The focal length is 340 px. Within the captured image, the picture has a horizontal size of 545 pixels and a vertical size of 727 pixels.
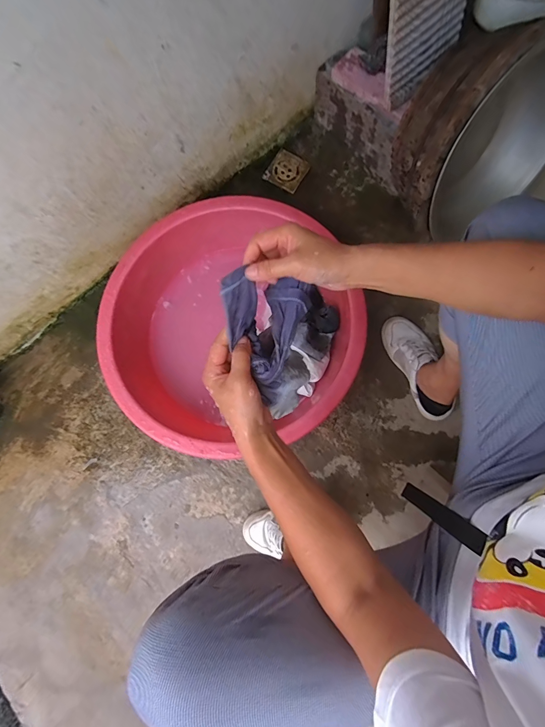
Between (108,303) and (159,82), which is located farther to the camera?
(108,303)

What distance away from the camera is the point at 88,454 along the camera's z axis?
2.607 ft

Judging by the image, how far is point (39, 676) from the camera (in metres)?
0.714

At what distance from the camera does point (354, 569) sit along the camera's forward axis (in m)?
0.337

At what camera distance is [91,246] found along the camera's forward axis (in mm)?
758

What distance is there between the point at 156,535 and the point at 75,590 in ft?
0.665

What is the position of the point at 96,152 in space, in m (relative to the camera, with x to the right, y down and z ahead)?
(-0.309, -0.371, 0.605)

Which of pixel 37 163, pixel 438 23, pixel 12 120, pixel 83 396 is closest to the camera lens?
pixel 12 120

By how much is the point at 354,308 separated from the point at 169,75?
507 mm

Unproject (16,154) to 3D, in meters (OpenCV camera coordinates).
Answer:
(-0.388, -0.316, 0.520)

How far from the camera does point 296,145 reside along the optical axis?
2.932ft

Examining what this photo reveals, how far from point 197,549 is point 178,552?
43 mm

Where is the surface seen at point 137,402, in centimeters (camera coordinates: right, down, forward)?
(-26.3, 7.7, 66.9)

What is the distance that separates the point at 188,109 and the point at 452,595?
33.65 inches

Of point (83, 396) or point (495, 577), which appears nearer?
point (495, 577)

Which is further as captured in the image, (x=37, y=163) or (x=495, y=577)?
(x=37, y=163)

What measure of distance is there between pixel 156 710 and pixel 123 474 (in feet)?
1.862

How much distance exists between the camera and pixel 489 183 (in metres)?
0.789

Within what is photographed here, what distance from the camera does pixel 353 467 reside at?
2.468ft

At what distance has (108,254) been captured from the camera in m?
0.808

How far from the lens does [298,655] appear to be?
31.3 cm

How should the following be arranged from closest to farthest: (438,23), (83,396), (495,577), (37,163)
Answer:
(495,577) < (37,163) < (438,23) < (83,396)

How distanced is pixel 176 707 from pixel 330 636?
0.469 ft
